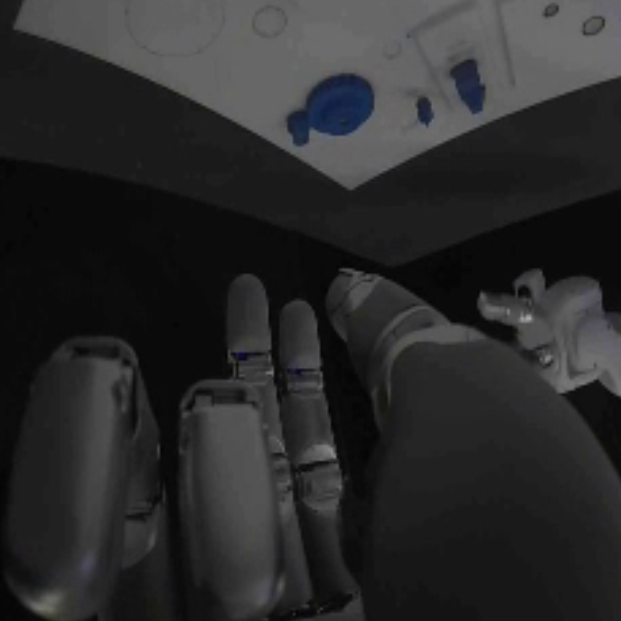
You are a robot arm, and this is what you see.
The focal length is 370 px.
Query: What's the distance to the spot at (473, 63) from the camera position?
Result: About 27.2 centimeters
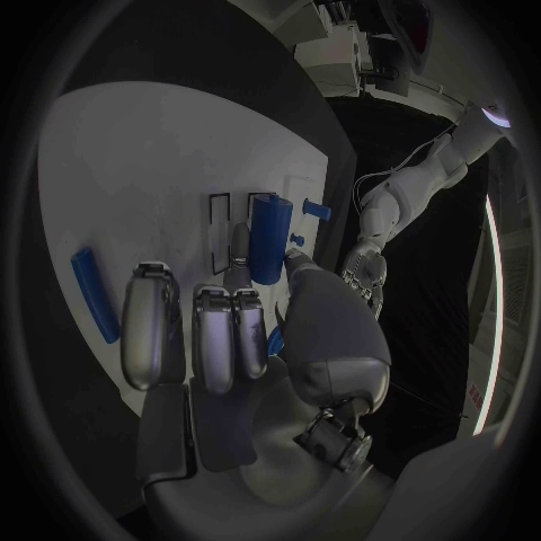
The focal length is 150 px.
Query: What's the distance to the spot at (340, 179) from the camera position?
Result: About 39.6 centimeters
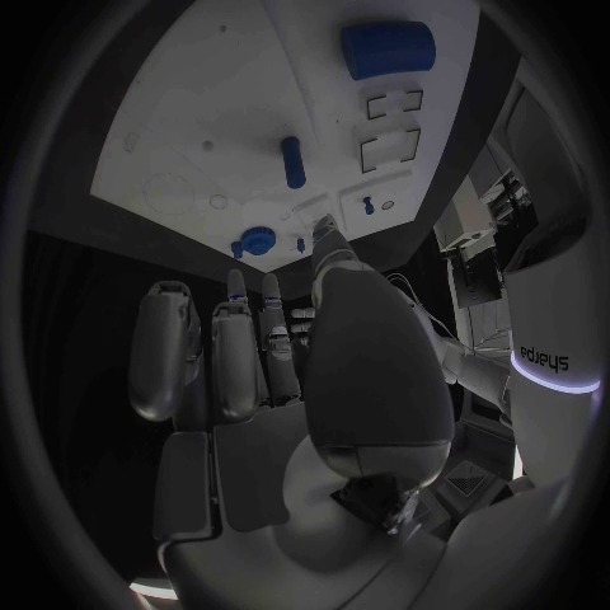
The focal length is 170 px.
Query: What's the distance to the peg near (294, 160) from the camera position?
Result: About 12.2 centimeters
